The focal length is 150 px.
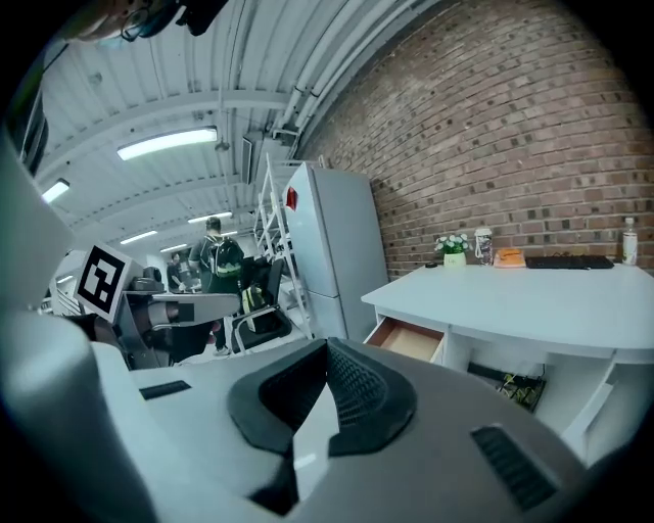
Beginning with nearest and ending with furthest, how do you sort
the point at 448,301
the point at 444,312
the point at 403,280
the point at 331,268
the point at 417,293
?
the point at 444,312
the point at 448,301
the point at 417,293
the point at 403,280
the point at 331,268

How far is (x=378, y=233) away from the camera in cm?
112.2

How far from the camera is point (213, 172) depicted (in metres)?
2.249

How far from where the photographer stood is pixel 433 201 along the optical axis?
0.789 metres

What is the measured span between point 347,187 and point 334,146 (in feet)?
2.601

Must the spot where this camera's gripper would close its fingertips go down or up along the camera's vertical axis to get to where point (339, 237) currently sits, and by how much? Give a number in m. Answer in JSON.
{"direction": "up", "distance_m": 0.201}

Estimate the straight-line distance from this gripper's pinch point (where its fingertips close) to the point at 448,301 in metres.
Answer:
0.498

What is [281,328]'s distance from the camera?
1.122 metres

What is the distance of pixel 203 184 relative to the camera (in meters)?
2.335

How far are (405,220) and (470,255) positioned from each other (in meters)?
0.479

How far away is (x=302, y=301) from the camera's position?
1.363 m

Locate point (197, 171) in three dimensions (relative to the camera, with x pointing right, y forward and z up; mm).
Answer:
(-2336, 2029, 1616)

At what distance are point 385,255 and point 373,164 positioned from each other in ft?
2.410

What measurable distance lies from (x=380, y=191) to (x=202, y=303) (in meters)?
1.251

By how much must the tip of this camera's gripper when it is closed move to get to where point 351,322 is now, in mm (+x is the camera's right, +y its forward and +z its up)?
(151, 864, -344)

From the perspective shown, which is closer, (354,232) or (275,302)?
(354,232)

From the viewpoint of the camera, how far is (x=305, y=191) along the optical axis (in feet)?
2.901

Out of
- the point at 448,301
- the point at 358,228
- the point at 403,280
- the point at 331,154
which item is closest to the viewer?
the point at 448,301

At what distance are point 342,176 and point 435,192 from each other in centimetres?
59.5

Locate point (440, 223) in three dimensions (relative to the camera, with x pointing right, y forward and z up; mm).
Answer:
(662, 787, 228)

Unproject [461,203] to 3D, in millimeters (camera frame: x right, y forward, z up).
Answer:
(714, 656, 313)

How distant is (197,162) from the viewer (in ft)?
6.047

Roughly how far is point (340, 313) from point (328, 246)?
41.7 centimetres

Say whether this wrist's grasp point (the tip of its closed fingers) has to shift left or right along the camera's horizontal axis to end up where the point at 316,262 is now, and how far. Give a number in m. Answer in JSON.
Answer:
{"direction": "left", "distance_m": 0.074}

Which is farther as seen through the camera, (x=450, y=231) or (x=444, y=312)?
(x=450, y=231)

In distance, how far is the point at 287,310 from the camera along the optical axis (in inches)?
80.31

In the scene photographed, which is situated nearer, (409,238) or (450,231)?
(450,231)
